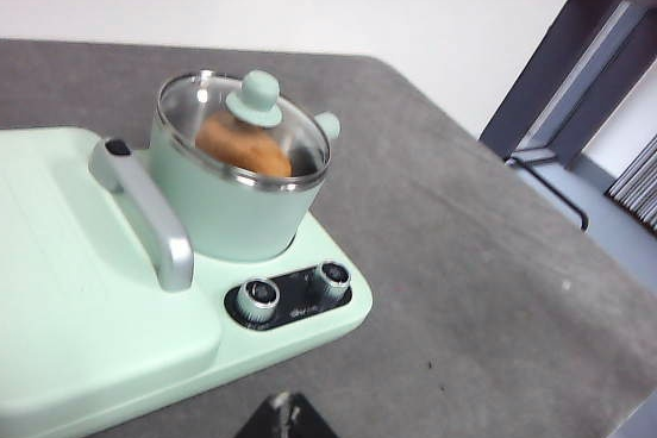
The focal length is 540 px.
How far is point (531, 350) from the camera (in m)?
0.636
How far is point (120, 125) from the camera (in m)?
0.654
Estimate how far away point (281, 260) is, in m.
0.499
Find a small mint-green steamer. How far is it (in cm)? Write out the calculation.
Pixel: (243, 216)
Endpoints: (205, 254), (261, 72)
Apparent size = √((261 − 205)² + (254 − 72)²) = 190 px
Physical size ≈ 15.7 cm
Depth = focal length × physical size / apparent size = 540 × 15.7 / 190 = 44.6 cm
